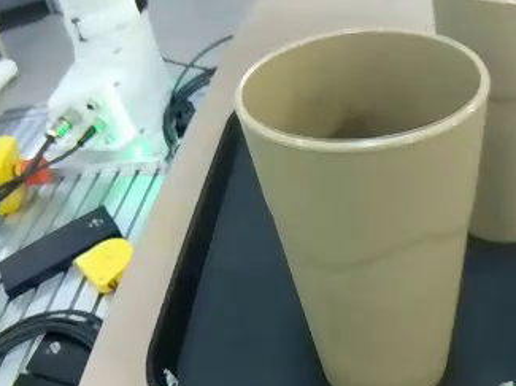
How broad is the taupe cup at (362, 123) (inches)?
3 inches
